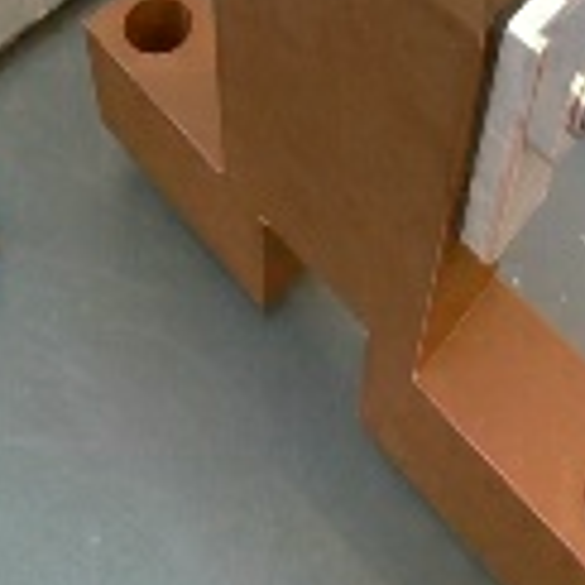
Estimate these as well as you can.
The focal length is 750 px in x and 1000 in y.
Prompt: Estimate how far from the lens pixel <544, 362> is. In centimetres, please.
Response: Roughly 18 centimetres.

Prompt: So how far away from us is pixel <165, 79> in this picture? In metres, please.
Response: Roughly 0.22 metres.

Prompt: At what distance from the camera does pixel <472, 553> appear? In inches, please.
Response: Roughly 7 inches.

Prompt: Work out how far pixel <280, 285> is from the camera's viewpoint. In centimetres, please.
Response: Roughly 21 centimetres.

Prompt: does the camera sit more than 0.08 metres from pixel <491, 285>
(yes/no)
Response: Yes.

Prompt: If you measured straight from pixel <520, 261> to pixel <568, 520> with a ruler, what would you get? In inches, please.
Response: Roughly 3 inches.

